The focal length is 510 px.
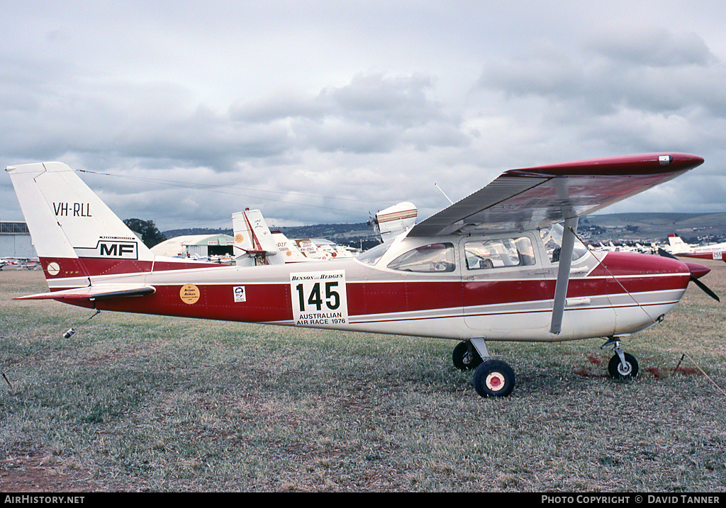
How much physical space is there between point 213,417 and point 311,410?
108 centimetres

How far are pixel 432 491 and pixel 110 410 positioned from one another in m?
4.00

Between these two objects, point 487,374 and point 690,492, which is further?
point 487,374

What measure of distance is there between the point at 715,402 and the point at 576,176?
11.3ft

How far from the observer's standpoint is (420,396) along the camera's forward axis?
620 cm

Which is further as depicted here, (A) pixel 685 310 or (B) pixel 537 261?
(A) pixel 685 310

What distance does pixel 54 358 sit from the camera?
8828 millimetres

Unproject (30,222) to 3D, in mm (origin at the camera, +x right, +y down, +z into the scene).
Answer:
(-4595, -431, 6992)

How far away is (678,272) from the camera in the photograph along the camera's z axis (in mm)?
6652

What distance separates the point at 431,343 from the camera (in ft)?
31.9

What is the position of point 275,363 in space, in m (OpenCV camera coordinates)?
(-1.45, 1.81, 8.39)

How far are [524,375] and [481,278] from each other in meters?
1.71

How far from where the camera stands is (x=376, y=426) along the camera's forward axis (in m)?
5.23

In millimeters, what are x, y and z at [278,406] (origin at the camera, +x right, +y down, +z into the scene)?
(-1003, 1805, 5996)

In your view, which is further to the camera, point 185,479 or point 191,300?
point 191,300

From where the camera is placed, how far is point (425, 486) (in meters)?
3.81

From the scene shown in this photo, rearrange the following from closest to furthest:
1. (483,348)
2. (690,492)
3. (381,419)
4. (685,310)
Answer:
(690,492) → (381,419) → (483,348) → (685,310)

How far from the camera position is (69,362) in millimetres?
8516

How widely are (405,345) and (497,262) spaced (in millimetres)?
3460

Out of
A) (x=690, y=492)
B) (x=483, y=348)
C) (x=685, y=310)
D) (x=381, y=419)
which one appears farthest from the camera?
(x=685, y=310)

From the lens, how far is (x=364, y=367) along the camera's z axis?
25.9ft

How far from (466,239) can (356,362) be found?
9.41 ft

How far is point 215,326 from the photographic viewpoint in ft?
41.1
